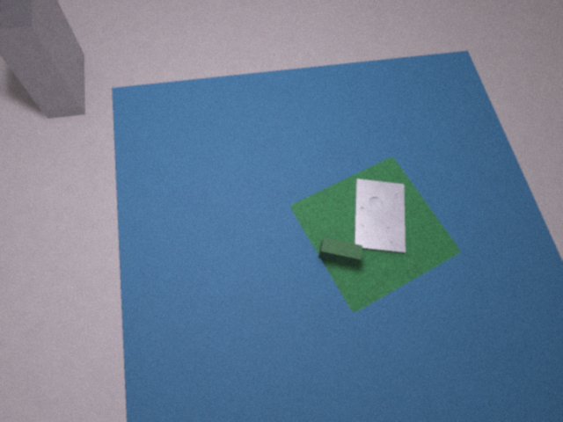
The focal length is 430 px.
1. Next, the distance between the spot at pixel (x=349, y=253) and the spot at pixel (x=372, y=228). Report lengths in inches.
5
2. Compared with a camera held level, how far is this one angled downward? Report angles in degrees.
67
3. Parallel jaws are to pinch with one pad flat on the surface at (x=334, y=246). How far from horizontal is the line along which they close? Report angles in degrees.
90
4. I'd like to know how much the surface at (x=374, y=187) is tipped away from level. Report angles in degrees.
0
